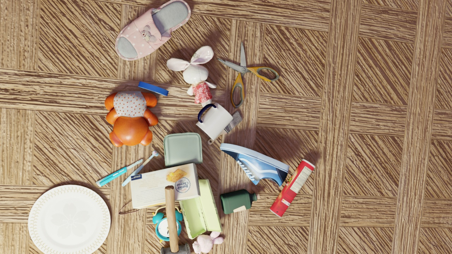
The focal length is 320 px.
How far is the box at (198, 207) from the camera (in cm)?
107.8
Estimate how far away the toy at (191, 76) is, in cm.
104.1
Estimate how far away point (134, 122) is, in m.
0.964
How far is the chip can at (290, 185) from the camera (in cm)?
114.1
